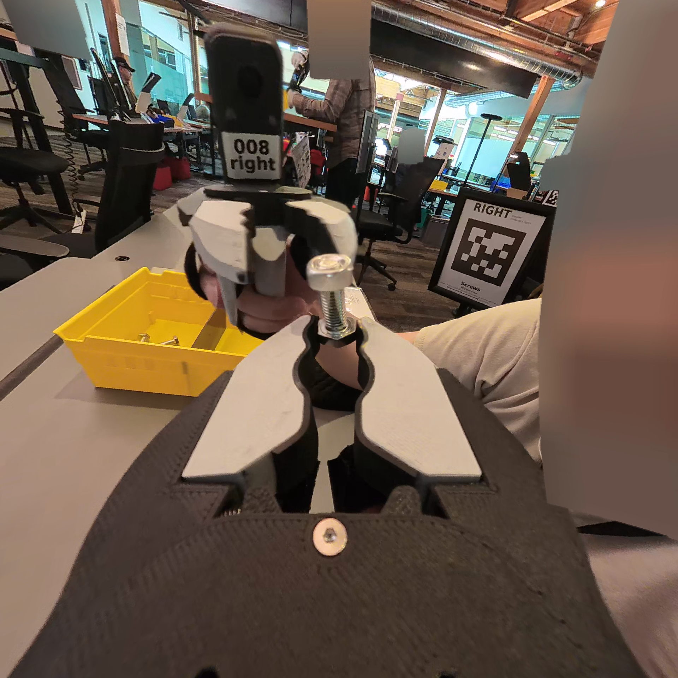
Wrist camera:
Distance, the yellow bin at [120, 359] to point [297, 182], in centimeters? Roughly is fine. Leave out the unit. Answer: 276
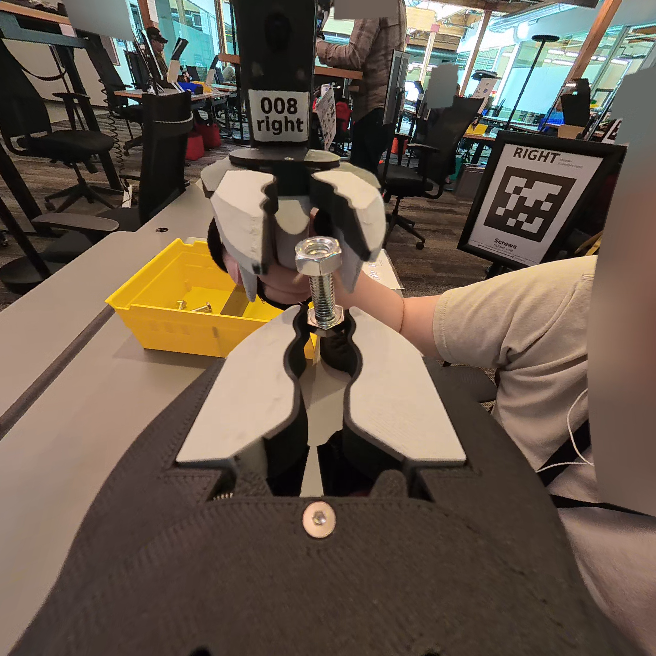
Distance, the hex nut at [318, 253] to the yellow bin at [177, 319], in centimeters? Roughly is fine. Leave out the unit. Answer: 35
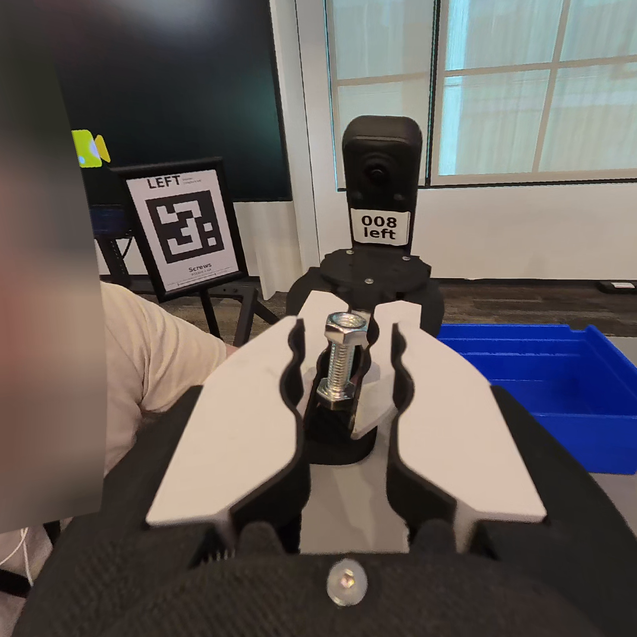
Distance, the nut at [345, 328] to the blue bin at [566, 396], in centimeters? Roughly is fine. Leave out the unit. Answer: 54
